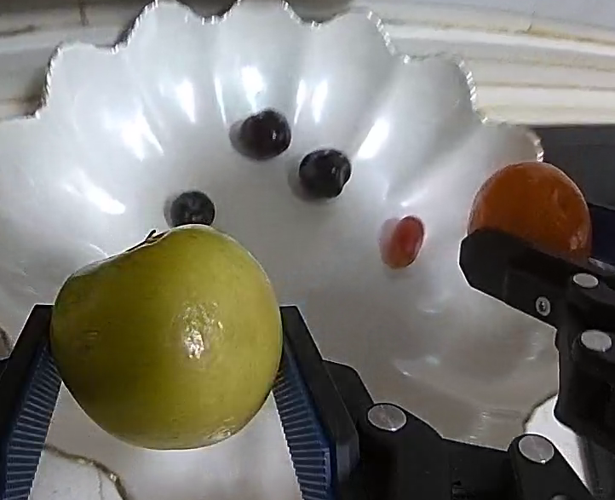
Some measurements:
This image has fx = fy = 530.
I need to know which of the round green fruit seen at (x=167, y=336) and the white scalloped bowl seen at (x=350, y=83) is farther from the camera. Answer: The white scalloped bowl.
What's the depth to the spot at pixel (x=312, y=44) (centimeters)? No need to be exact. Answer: 30 centimeters.
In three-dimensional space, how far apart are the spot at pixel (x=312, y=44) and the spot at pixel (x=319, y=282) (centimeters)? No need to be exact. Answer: 14 centimeters.
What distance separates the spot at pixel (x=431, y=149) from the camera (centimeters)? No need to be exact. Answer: 31 centimeters.
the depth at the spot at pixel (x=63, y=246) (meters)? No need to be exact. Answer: 0.22 meters.
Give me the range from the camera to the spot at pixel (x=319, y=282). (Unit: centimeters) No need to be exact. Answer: 27 centimeters.
